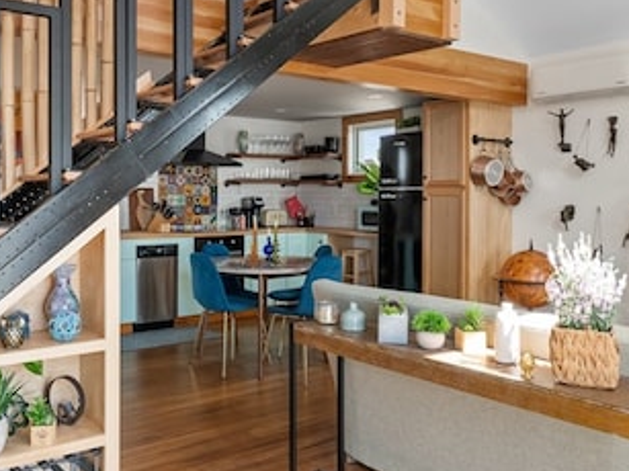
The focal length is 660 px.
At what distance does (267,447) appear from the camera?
346 cm

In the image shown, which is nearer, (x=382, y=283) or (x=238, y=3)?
(x=238, y=3)

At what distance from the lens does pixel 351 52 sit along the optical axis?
3.20m

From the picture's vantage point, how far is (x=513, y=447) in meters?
2.62

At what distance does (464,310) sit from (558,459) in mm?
584

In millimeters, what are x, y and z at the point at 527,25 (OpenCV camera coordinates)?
(1698, -1708, 5439)

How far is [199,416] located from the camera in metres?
3.85

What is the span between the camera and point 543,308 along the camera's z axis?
585cm

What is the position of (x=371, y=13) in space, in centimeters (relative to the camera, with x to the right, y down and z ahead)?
(24, -94, 275)

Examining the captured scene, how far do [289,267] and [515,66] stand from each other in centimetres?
263

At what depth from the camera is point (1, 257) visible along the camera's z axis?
199 cm

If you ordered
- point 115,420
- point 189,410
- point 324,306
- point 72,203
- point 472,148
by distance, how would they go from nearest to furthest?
1. point 72,203
2. point 115,420
3. point 324,306
4. point 189,410
5. point 472,148

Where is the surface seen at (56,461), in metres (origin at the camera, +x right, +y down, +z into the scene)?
(-1.02, 0.88, 2.60)

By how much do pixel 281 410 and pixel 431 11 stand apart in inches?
94.2

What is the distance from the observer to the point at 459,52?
525 cm

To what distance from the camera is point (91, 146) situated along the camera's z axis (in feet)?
8.72

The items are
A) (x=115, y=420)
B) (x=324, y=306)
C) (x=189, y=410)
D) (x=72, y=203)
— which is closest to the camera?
(x=72, y=203)

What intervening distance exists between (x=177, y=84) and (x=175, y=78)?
24 mm

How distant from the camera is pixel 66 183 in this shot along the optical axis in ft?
6.86

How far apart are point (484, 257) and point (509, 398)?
3838mm

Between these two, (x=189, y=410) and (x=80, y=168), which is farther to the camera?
(x=189, y=410)

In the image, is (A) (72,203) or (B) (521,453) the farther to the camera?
(B) (521,453)

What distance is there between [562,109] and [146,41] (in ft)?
12.2
